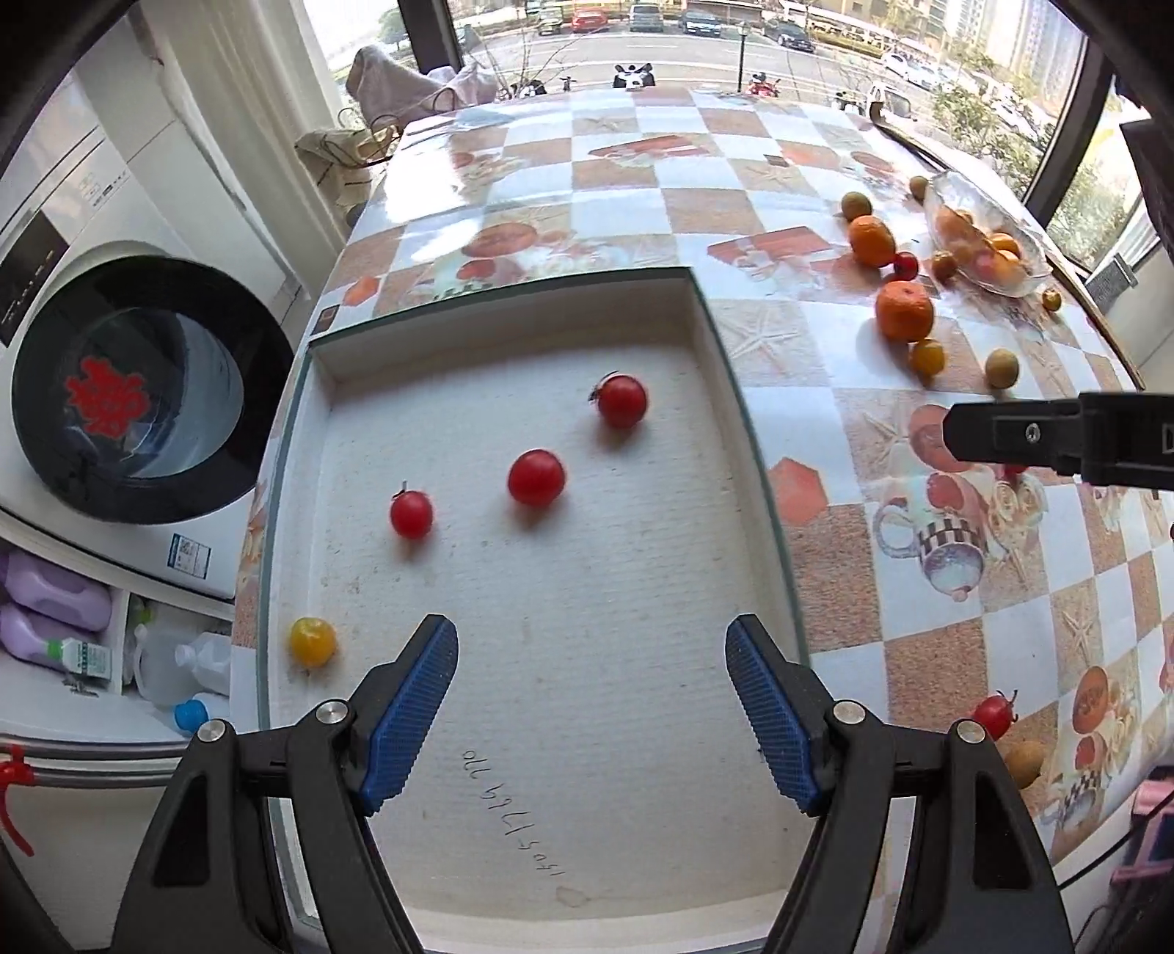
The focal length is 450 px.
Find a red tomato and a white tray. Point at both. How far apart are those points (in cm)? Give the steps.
Red tomato: pixel (536, 481), depth ≈ 17.4 cm
White tray: pixel (593, 733), depth ≈ 15.4 cm
Offset in the image plane ≈ 9.7 cm
Depth offset = 17.4 - 15.4 = 2.0 cm
Straight-line distance = sqrt(offset in the image plane^2 + depth offset^2) = sqrt(9.7^2 + 2.0^2) = 9.9 cm
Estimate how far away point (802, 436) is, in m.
0.196
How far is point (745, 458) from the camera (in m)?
0.168
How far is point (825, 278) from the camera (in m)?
0.232
